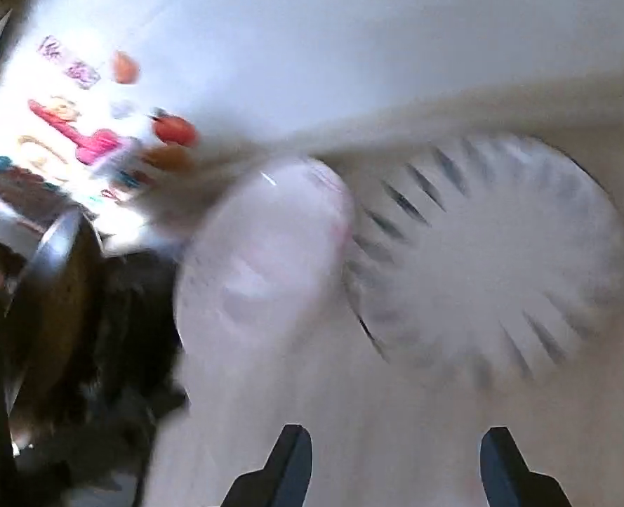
Looking at this photo, is point (x=248, y=31) farther from the camera than point (x=293, y=451)? (Y/N)
Answer: Y.
Tell me whether point (x=320, y=185) is closer to the camera than point (x=375, y=478). (Y/N)
Answer: N.
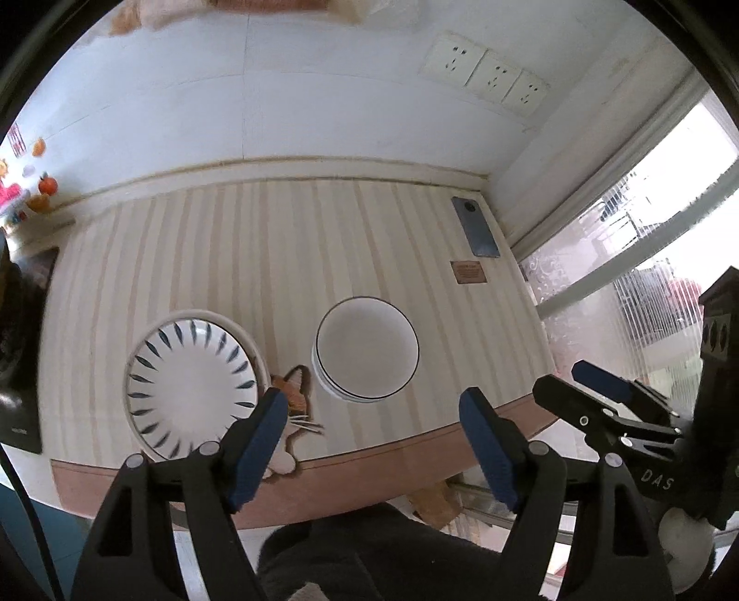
Looking at this photo, is point (x=396, y=248) farther from the camera than point (x=441, y=180)? (Y/N)
Answer: N.
Tell me whether point (x=184, y=434) is closer to the camera than point (x=242, y=321). (Y/N)
Answer: Y.
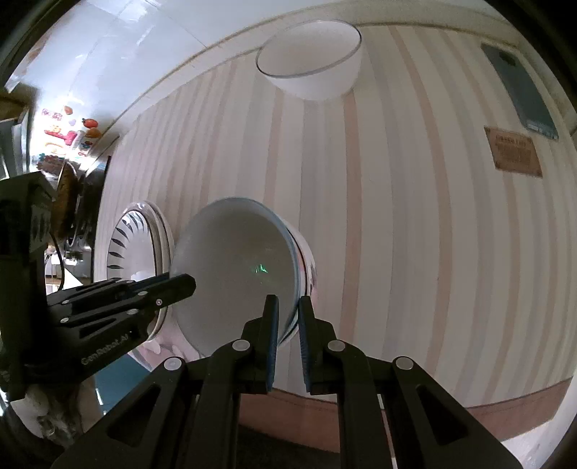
Looking at this photo, is point (x=132, y=118) farther from the camera than point (x=247, y=161)? (Y/N)
Answer: Y.
Tell me whether point (x=343, y=363) is closer to the camera than point (x=192, y=352). (Y/N)
Answer: Y.
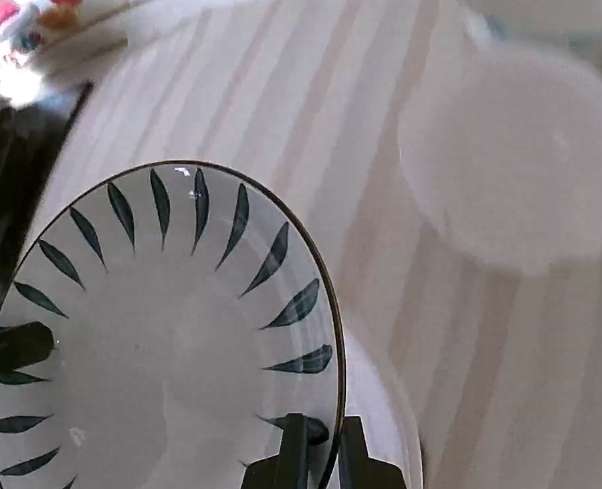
Looking at this photo, is point (x=59, y=429) farther from the camera than point (x=437, y=132)? (Y/N)
Answer: N.
